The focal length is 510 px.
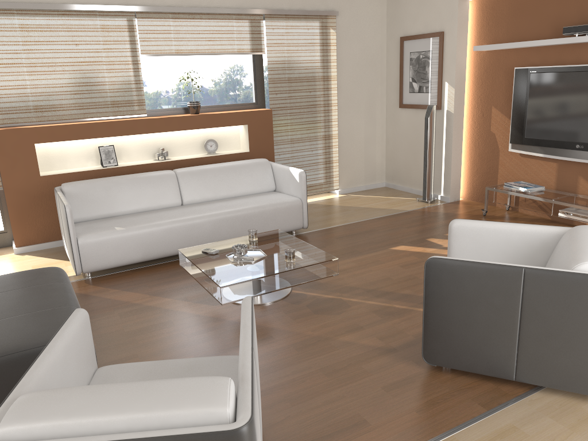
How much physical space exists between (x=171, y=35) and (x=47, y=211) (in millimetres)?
2211

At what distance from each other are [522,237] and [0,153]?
14.8 ft

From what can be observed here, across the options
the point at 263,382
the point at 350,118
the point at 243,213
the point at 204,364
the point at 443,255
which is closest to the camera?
the point at 204,364

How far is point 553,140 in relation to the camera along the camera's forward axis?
16.7 ft

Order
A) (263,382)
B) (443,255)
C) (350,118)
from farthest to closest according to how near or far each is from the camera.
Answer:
(350,118) → (443,255) → (263,382)

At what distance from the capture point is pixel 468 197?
629 centimetres

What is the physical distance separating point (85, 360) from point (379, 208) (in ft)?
14.8

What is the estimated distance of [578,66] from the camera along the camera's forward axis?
475 centimetres

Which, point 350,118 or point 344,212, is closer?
point 344,212

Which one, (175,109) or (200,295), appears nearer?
(200,295)

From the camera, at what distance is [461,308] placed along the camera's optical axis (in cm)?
256

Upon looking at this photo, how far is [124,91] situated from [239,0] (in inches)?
64.7

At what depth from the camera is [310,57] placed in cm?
622

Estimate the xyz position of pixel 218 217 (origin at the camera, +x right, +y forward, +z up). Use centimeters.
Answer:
(-70, 469, 2)

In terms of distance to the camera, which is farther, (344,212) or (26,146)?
(344,212)

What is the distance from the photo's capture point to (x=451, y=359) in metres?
2.66

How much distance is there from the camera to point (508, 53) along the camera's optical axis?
5.48 meters

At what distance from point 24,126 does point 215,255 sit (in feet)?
8.68

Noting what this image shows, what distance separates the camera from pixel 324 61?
634 centimetres

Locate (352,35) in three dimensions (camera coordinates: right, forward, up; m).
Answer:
(0.74, 6.47, 2.35)

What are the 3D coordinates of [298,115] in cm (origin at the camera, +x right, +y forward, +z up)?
(6, 632, 131)

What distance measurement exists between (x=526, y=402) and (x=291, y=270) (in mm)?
1611

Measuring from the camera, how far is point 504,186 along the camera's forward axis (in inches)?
212
